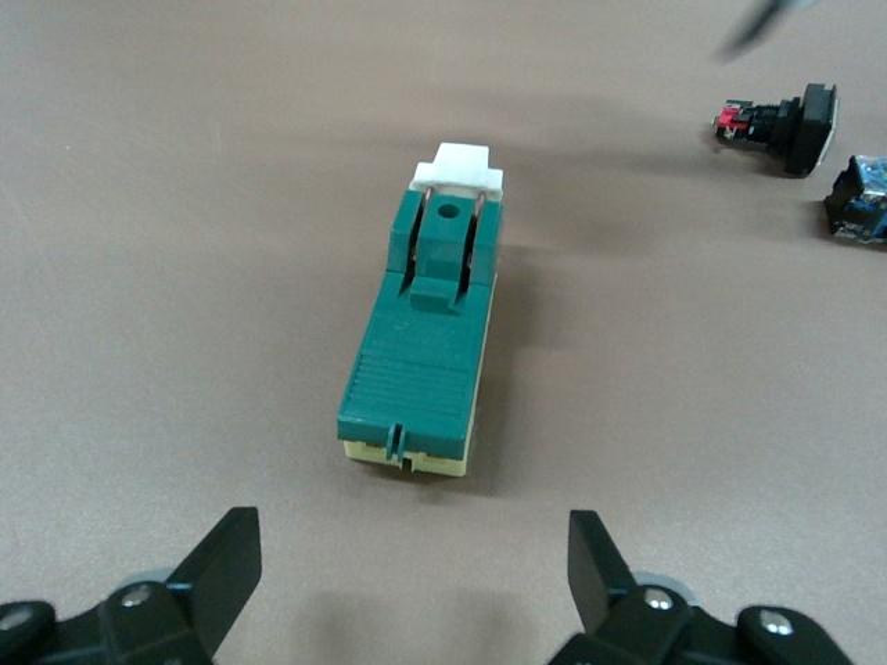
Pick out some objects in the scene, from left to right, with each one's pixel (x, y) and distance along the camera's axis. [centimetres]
teal plastic relay module: [409, 399]; 17.6 cm
black electronic component: [798, 130]; 30.2 cm

